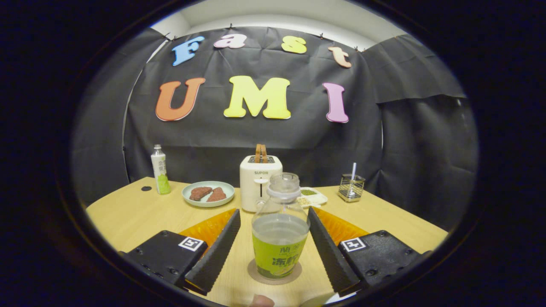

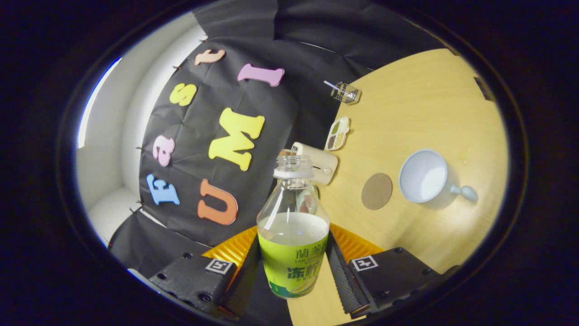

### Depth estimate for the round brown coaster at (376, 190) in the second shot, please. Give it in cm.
~30.0 centimetres

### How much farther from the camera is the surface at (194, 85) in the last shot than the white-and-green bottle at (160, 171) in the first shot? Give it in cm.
33.2 centimetres

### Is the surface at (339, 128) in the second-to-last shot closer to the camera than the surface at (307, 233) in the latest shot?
nope

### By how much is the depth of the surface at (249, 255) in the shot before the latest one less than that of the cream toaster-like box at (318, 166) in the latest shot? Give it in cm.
32.5 centimetres

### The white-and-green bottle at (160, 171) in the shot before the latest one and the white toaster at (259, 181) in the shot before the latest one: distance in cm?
~37.5 centimetres

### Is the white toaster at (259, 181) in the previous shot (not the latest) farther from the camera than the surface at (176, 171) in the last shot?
nope

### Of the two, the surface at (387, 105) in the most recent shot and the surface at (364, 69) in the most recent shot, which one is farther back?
the surface at (364, 69) in the most recent shot

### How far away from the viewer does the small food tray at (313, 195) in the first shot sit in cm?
~49.4 centimetres

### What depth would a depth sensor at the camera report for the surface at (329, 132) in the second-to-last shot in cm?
~70.6 centimetres

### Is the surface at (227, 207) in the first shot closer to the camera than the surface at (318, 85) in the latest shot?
yep

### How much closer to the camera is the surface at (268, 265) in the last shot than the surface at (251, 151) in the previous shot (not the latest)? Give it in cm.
52.4 centimetres

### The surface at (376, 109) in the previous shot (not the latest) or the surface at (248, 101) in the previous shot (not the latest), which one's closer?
the surface at (248, 101) in the previous shot (not the latest)

